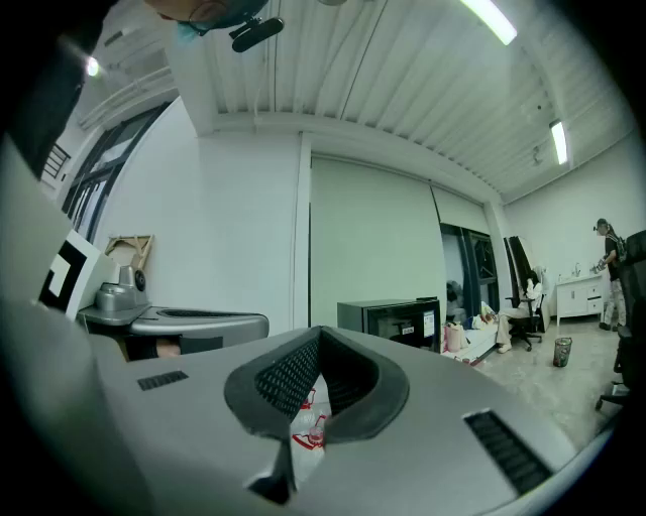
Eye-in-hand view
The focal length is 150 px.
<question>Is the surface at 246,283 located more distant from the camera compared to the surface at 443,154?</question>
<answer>no</answer>
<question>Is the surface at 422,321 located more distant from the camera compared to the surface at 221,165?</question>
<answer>no</answer>
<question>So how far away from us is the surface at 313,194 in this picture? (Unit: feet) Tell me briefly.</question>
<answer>4.8 feet.</answer>
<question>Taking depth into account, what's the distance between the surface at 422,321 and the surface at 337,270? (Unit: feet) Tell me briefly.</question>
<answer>Around 2.8 feet.</answer>
